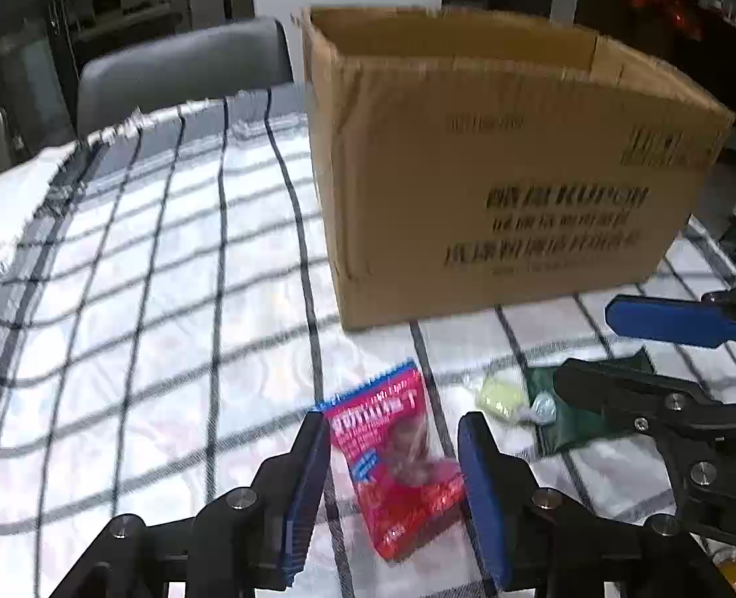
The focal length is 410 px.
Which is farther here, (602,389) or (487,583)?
(487,583)

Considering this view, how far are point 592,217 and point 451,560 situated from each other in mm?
184

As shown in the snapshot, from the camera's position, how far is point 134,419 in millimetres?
194

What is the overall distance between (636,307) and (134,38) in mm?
3464

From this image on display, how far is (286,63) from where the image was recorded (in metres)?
0.545

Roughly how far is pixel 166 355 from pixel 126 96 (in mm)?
529

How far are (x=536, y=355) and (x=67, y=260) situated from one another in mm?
378

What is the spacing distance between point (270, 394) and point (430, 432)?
8.5cm

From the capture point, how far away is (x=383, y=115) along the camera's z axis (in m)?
0.132

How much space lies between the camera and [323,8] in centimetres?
20.7

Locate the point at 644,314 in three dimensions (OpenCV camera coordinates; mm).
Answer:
(111, 5, 137)

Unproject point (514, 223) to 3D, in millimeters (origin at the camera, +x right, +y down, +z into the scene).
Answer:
(70, -37, 185)

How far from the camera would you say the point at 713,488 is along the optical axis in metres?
0.058

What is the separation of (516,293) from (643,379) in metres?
0.133

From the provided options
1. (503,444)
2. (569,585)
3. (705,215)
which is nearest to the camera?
(569,585)

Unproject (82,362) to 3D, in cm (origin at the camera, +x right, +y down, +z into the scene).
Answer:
(-19.0, 3.9, 21.8)

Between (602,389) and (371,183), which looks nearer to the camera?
(602,389)

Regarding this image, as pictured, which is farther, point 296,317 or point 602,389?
point 296,317

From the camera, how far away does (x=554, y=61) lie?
25.4cm

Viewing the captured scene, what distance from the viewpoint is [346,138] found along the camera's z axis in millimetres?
139

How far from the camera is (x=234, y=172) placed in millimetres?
361

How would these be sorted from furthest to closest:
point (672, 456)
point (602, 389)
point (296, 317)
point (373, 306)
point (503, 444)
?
1. point (296, 317)
2. point (373, 306)
3. point (503, 444)
4. point (602, 389)
5. point (672, 456)

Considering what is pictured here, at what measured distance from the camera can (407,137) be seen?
14.1cm
